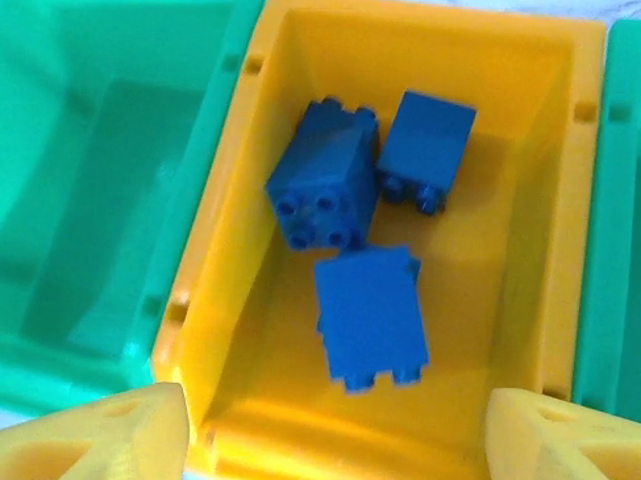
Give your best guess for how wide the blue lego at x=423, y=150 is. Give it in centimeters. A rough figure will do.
~3 centimeters

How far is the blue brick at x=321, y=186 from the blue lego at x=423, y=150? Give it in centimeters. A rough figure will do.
~5 centimeters

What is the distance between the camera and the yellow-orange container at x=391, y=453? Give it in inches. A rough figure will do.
~8 inches

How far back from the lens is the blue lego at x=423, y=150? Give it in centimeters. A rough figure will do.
~21 centimeters

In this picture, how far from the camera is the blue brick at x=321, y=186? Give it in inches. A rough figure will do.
~7 inches

